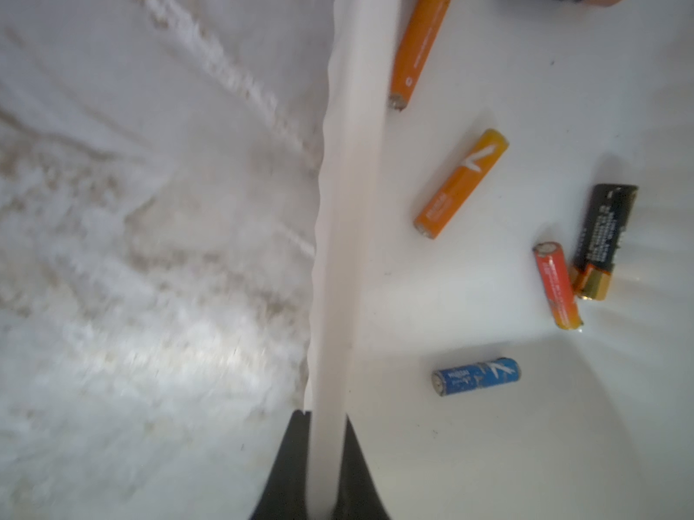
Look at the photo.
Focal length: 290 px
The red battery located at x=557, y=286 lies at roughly 15.0cm from the camera.
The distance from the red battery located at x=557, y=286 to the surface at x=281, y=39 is 16.4cm.
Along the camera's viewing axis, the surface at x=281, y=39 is 12.1cm out.
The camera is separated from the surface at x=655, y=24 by 13.2cm.
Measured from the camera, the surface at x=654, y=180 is 14.5cm away.
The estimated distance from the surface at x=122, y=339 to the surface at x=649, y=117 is 26.7cm.
